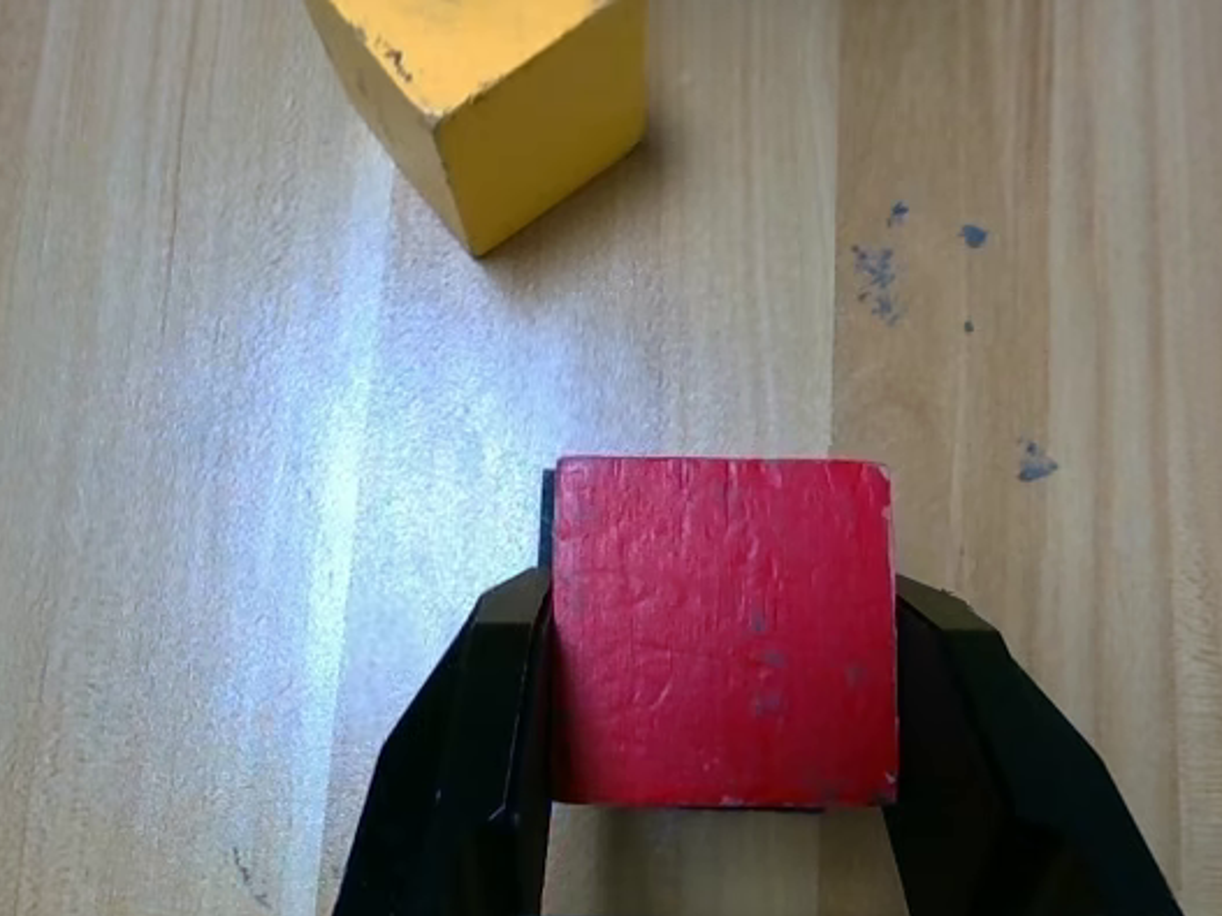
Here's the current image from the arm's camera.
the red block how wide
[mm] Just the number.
40
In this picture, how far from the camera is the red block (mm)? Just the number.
110
